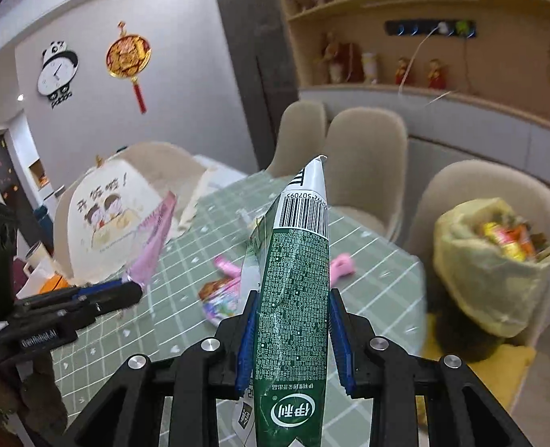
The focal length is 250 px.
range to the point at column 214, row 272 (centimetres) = 46.5
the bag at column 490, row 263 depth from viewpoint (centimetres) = 25.1
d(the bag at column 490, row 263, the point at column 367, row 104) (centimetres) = 97.8
